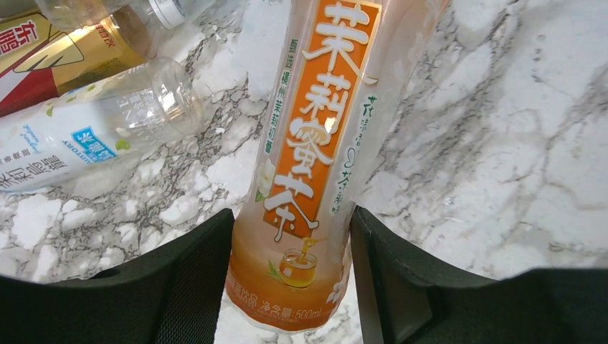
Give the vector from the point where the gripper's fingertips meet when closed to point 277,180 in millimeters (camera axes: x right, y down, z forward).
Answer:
(-4, -17, -30)

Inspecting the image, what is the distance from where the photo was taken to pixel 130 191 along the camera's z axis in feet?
0.96

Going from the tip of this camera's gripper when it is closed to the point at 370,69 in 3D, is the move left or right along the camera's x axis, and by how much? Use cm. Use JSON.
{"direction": "right", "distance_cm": 2.9}

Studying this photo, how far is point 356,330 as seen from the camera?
0.28 m

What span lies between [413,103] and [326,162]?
195 mm

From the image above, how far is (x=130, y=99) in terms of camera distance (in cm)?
22.5

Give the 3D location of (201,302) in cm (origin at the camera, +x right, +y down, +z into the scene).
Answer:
(-3.4, 4.1, 10.0)

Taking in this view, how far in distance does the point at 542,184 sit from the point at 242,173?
0.880 ft

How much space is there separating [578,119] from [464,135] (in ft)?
0.33

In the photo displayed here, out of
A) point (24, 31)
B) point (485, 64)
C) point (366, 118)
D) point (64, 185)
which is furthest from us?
point (64, 185)

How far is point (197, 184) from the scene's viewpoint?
289 millimetres

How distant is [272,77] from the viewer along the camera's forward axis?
0.28 meters

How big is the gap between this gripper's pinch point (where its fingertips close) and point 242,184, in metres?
0.15

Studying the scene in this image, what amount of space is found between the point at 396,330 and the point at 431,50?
0.27 meters

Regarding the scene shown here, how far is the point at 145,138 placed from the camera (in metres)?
0.24

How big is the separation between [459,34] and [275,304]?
0.28 meters

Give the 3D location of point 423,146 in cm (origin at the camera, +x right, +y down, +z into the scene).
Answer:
(10.4, -2.6, 27.7)

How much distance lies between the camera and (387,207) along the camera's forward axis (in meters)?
0.28

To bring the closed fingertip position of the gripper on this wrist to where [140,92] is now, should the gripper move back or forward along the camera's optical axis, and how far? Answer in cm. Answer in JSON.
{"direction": "forward", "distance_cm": 7.4}

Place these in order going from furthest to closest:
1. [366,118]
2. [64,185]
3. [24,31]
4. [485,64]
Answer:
[64,185] → [485,64] → [24,31] → [366,118]

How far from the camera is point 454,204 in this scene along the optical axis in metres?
0.28

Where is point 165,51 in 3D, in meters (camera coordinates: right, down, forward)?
(-0.132, -0.116, 0.289)

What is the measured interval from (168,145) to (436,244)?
26.2 centimetres

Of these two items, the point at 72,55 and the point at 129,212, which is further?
the point at 129,212

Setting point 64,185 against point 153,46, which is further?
point 64,185

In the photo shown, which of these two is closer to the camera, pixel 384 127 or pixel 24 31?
pixel 384 127

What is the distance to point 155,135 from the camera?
0.24 meters
